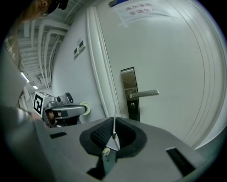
The actual distance between the surface at x=141, y=79 and the keyhole @ x=132, y=105 is close to 14.8 cm.
In this image, the depth of the lock plate @ x=129, y=91 is roughly 27.6 cm.
Out of the keyhole @ x=132, y=105 and the surface at x=141, y=79, closest to the camera is the surface at x=141, y=79.
